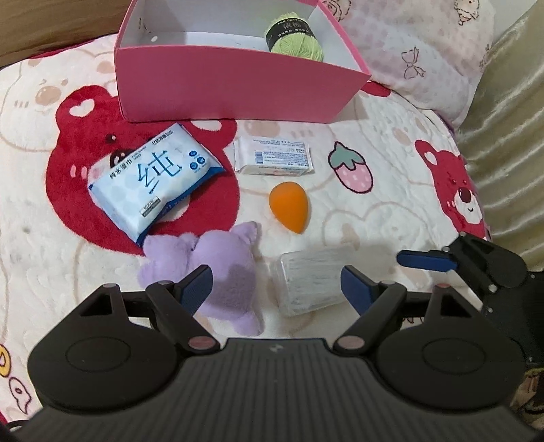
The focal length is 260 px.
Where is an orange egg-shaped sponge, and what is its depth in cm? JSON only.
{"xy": [291, 205], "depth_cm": 24.9}
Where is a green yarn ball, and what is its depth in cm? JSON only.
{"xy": [295, 37], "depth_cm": 30.2}
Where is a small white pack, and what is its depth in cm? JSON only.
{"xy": [273, 156], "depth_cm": 27.8}
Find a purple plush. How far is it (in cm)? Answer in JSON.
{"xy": [221, 269], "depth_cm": 19.5}
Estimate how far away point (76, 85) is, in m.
0.233
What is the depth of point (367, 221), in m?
0.307
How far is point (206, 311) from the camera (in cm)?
18.9
